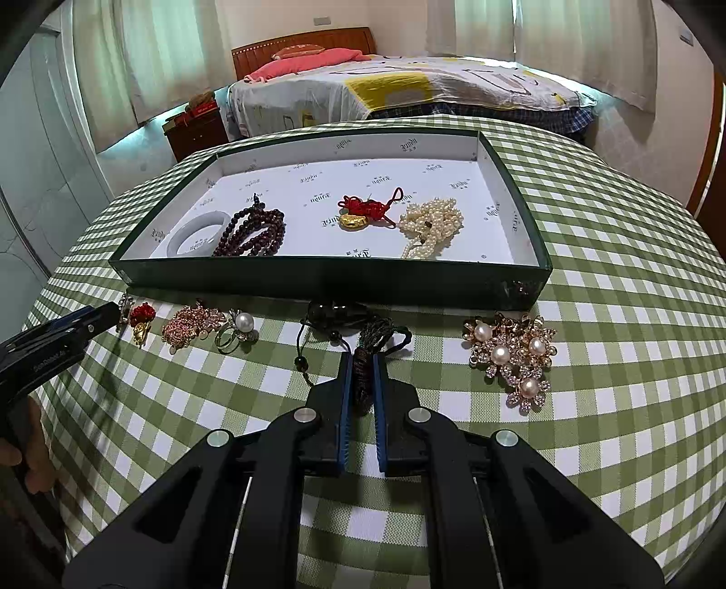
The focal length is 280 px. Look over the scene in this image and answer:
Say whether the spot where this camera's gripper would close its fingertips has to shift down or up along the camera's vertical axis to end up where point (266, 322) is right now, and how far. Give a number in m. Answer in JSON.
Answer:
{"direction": "up", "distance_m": 0.019}

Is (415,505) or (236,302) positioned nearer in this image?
(415,505)

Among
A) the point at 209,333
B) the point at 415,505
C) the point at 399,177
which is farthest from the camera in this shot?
the point at 399,177

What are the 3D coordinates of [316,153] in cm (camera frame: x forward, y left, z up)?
(29.3, 5.4, 16.1)

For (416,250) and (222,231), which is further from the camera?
(222,231)

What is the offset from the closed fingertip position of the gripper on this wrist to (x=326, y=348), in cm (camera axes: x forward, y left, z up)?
(1.2, 2.0, 0.8)

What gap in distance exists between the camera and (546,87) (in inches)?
31.29

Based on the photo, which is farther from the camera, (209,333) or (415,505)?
(209,333)

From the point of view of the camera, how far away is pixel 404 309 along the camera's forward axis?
5.97 inches

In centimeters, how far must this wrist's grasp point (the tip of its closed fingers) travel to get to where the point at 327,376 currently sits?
1.9

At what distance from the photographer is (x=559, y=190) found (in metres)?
0.225

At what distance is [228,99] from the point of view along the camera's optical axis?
167.1cm

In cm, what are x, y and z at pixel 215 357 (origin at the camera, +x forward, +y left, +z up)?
(14.3, 8.6, -3.8)

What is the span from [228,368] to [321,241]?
108 mm

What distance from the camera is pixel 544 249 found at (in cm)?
12.1

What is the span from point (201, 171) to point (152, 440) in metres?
0.308

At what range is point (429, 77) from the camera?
1.680 feet

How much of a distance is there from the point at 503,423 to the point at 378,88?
62.9 cm

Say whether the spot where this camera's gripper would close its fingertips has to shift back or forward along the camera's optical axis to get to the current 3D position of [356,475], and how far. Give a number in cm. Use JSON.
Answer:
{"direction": "back", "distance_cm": 3.1}

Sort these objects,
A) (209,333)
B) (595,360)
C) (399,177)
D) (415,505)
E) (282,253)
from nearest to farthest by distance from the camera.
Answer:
(415,505)
(595,360)
(209,333)
(282,253)
(399,177)

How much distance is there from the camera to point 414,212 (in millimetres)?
189

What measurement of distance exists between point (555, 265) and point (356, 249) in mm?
140

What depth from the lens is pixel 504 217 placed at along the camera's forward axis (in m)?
0.184

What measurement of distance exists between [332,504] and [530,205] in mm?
258

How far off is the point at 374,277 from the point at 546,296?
0.353 feet

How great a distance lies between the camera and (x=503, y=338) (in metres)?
0.123

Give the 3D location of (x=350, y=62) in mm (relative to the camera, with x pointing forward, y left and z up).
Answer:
(1575, 97, 1725)
